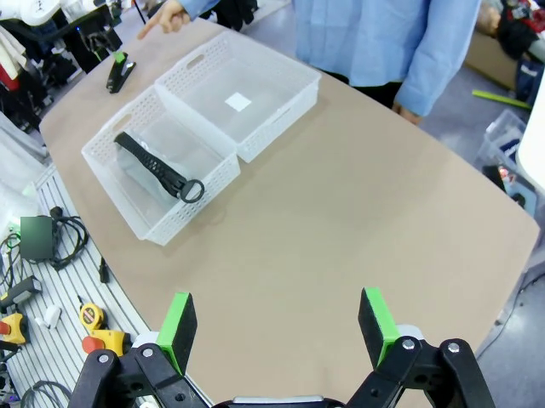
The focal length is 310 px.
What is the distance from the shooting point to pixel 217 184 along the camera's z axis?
1.687 ft

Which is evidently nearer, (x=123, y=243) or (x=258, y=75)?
(x=123, y=243)

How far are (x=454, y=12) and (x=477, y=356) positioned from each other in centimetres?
137.5

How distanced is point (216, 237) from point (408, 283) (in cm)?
31.8

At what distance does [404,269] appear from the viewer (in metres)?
0.443

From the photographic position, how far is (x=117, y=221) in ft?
1.833

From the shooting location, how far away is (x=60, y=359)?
586 mm

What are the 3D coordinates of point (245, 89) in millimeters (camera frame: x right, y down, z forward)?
(-59, -264, 640)

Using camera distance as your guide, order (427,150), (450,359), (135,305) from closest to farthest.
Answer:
(450,359)
(135,305)
(427,150)

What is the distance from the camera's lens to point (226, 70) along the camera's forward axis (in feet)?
2.225

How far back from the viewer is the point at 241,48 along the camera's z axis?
642mm

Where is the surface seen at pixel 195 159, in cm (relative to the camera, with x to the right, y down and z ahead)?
(-15.0, -9.9, 58.3)

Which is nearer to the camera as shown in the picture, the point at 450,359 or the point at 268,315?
the point at 450,359

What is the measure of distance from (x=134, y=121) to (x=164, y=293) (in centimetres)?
37.6

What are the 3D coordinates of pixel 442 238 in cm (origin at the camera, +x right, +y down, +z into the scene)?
(27.6, 4.6, 45.1)

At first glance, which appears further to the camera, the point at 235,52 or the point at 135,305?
the point at 235,52

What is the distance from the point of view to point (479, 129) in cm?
152.9

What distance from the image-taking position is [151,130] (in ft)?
2.092

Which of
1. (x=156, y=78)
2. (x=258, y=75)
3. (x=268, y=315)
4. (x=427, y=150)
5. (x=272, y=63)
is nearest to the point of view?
(x=268, y=315)

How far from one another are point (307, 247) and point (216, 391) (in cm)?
26.8

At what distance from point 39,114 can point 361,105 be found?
314.7 centimetres

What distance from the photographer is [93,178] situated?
2.021ft

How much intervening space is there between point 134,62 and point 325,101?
56.3cm
